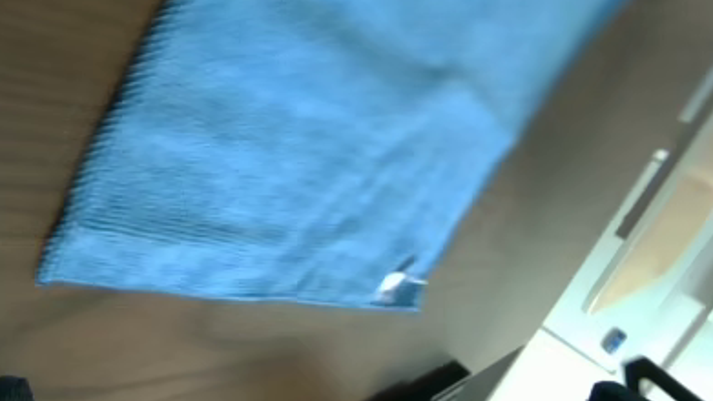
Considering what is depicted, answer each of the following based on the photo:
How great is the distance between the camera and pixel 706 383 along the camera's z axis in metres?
3.15

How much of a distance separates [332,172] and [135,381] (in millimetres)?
128

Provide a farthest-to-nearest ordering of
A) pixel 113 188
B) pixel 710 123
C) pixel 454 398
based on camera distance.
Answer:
pixel 710 123
pixel 454 398
pixel 113 188

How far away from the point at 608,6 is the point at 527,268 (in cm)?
34.5

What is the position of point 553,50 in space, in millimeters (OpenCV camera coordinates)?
(127, -98, 397)

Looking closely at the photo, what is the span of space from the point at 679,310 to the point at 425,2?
345.5 centimetres

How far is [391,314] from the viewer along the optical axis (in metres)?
0.44

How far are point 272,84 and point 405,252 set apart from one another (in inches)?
8.11

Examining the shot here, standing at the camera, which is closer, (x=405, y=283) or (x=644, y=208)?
(x=405, y=283)

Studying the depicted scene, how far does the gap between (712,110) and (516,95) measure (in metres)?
0.89

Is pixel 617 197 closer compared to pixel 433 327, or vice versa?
pixel 433 327

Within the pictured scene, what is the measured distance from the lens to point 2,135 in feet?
0.48

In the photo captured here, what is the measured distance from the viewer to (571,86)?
462 mm

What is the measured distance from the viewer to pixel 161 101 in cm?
18.0

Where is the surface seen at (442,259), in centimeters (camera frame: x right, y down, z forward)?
(6.4, 4.6, 46.4)

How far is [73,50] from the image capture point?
0.15 m

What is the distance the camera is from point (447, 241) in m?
0.45

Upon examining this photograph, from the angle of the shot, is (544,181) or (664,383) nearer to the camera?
(664,383)

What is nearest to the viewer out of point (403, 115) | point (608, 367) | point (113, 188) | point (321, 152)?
point (113, 188)

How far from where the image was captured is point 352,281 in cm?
35.8

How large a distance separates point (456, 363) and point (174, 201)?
547mm

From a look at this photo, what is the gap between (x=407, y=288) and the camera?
0.43 metres

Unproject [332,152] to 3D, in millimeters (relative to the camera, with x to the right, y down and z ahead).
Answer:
(-11, -22, 268)
